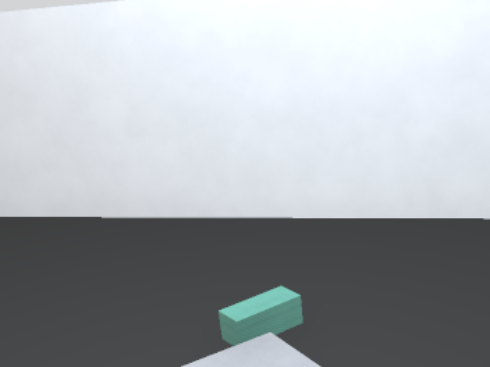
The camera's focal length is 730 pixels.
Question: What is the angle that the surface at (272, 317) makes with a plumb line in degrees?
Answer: 0

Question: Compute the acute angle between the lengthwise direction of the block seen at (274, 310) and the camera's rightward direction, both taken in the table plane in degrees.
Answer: 34

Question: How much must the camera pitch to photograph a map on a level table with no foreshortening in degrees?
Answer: 73

